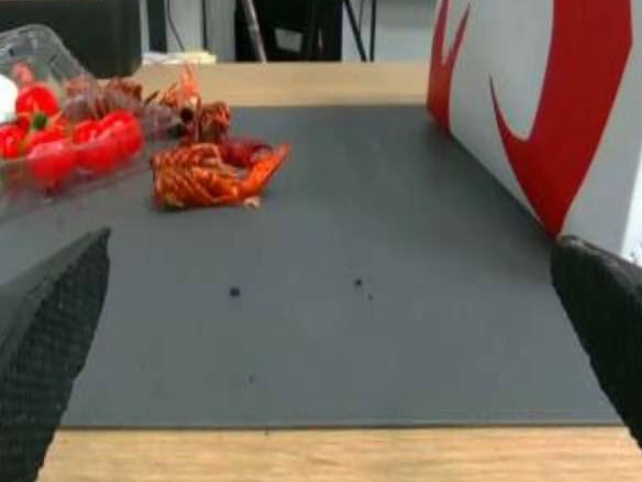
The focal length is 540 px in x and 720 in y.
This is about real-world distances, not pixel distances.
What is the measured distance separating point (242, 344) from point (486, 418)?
98 mm

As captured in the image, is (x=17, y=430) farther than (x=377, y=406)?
No

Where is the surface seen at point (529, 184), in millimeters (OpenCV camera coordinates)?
(124, -26, 323)

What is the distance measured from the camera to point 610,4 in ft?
0.808

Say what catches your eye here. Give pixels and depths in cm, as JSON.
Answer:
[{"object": "mat", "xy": [303, 322], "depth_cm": 23.7}]

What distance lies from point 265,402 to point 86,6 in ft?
1.917

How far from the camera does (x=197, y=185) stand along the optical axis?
0.321 metres

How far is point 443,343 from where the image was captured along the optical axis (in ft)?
0.748

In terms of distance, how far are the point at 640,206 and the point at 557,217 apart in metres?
0.057

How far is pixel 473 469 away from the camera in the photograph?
0.576ft

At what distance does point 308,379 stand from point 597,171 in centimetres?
16.1

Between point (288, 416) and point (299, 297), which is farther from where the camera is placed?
point (299, 297)

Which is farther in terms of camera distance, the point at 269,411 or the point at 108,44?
the point at 108,44

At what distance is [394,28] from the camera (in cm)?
271.7

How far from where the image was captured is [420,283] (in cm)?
26.6

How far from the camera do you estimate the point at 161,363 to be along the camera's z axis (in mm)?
210

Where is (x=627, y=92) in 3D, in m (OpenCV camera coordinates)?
(0.134, -0.049, 0.239)

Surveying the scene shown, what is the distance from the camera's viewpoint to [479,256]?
29.0 centimetres
